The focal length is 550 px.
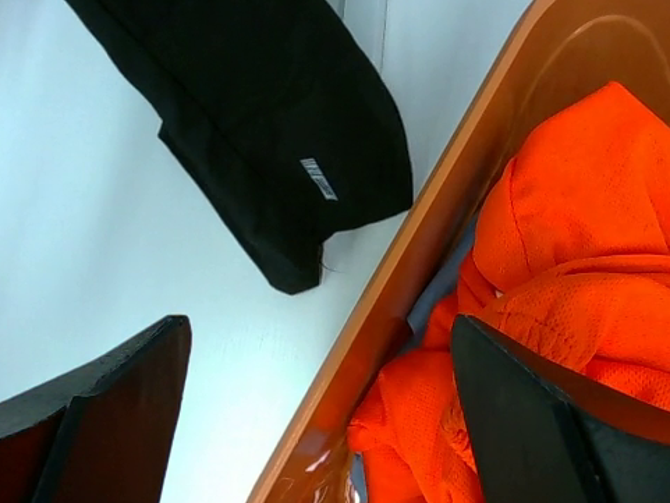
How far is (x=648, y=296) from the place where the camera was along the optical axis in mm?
194

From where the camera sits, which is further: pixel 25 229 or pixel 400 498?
pixel 25 229

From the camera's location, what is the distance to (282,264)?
0.363m

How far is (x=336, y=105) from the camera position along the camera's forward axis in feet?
0.940

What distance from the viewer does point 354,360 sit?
0.841ft

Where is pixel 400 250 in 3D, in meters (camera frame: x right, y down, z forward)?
(0.028, -0.001, 0.240)

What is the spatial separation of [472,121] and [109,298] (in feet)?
1.129

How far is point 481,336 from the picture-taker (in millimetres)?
126

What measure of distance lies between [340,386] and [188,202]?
25.9 centimetres

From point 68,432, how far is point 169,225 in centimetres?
39.2

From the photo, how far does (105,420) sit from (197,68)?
0.554 ft

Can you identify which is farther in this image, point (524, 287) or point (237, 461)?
point (237, 461)

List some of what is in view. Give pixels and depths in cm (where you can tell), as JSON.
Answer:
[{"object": "crumpled mesh orange shorts", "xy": [612, 237]}, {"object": "smooth basket", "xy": [653, 14], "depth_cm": 27.3}]

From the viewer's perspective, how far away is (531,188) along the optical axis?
0.806ft

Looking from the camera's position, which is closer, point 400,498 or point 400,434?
point 400,434

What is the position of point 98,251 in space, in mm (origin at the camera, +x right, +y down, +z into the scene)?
(-205, 0, 467)

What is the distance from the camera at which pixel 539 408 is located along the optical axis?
91 mm

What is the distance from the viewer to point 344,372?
0.250 meters
